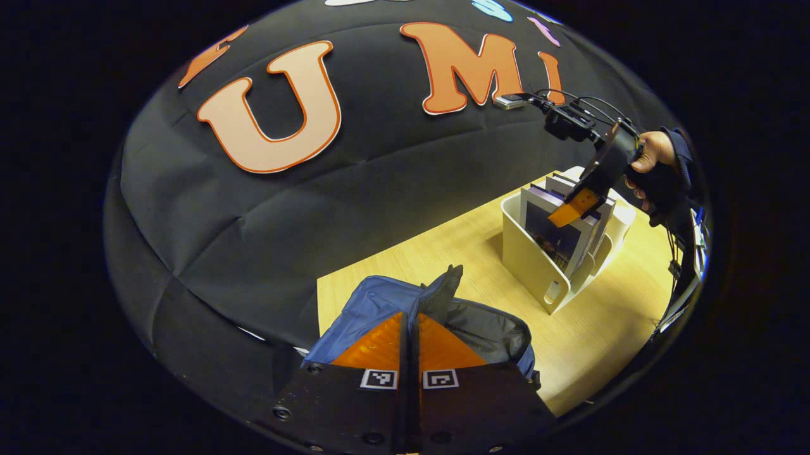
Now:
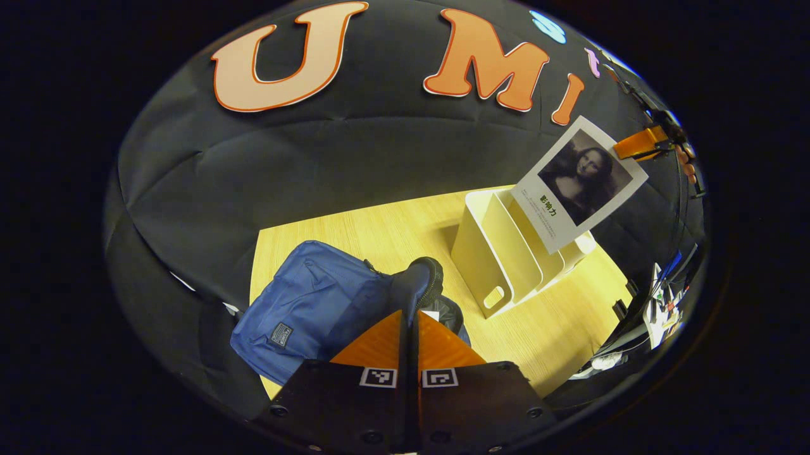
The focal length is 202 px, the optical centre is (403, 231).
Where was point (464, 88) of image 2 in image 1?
[461, 100]
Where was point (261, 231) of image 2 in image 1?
[318, 279]
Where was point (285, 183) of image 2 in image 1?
[331, 230]
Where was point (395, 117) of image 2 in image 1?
[410, 148]
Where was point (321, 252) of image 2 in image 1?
[381, 284]
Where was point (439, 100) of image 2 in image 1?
[444, 119]
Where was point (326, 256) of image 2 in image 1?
[386, 286]
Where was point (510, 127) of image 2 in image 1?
[517, 123]
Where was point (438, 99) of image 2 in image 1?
[443, 118]
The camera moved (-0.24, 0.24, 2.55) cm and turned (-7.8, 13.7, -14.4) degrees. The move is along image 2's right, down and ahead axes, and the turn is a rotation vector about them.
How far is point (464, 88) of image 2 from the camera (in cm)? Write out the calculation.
Match in image 1: (461, 100)
Lens distortion: too large to triangulate
Depth by eye ≈ 33.2 cm
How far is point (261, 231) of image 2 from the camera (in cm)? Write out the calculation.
Match in image 1: (318, 279)
Lens distortion: too large to triangulate
Depth by eye ≈ 52.6 cm
